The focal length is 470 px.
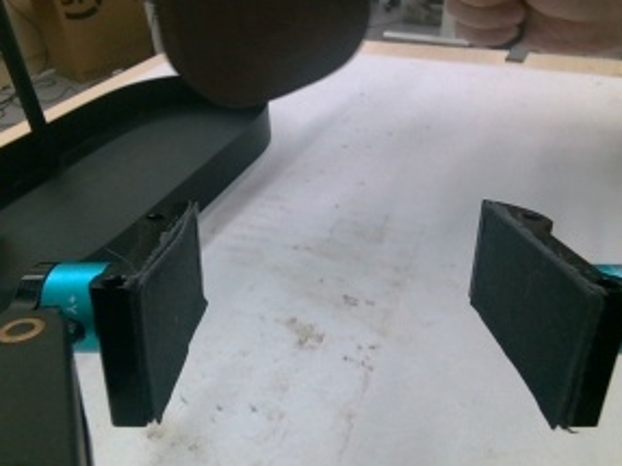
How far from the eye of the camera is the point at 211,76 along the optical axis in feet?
0.73

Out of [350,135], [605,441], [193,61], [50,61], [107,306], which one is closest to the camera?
[107,306]

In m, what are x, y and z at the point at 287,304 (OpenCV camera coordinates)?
(-0.012, 0.036, 0.238)

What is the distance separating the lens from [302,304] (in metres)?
0.24

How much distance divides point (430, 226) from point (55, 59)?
271.1 cm

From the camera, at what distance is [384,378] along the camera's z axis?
20.2 cm

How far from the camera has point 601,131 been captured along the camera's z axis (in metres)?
0.37

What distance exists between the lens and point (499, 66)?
496 millimetres

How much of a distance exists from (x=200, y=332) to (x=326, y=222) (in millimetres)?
106

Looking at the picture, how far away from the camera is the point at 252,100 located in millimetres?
238

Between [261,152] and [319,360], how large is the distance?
0.20 m

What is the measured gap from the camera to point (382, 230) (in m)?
0.28

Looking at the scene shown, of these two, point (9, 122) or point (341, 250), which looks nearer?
point (341, 250)

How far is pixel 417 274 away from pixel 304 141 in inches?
6.67

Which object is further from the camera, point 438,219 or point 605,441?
point 438,219

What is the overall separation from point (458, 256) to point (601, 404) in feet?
0.61

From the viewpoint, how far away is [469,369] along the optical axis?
0.669ft

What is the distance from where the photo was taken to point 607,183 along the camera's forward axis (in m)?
0.32

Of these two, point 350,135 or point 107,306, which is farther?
point 350,135

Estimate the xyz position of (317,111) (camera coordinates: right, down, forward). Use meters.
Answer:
(0.005, -0.109, 0.423)

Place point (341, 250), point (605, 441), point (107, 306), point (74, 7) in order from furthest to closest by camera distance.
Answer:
point (74, 7), point (341, 250), point (605, 441), point (107, 306)

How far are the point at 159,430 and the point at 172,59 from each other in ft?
0.53

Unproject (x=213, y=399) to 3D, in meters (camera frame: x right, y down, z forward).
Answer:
(-0.041, 0.070, 0.196)
